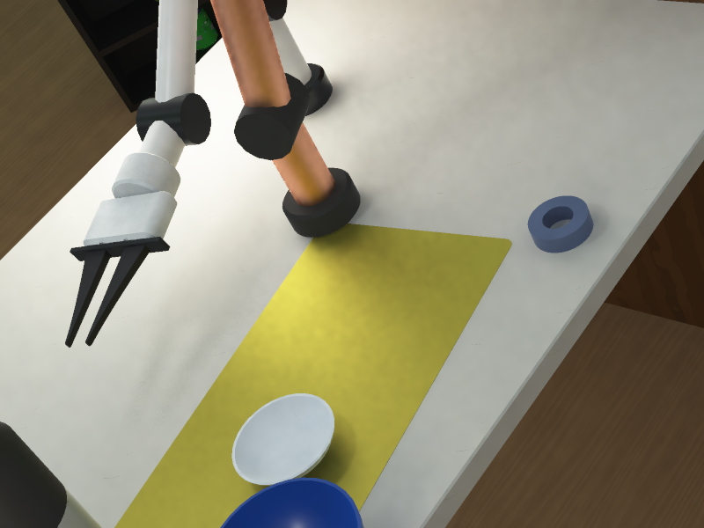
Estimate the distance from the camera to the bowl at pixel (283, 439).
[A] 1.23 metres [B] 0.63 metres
A
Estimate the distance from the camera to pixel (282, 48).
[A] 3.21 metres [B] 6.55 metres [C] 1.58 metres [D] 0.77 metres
C
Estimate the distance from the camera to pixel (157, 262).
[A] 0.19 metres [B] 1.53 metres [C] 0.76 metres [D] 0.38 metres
B
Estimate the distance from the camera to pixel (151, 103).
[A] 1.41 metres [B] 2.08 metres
A
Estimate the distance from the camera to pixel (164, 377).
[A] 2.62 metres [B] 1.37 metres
B
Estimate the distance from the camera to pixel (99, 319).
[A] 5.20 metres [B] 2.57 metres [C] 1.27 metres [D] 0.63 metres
C
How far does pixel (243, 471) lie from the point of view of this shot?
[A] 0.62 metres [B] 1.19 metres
B
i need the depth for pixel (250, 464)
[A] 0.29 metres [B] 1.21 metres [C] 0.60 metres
B
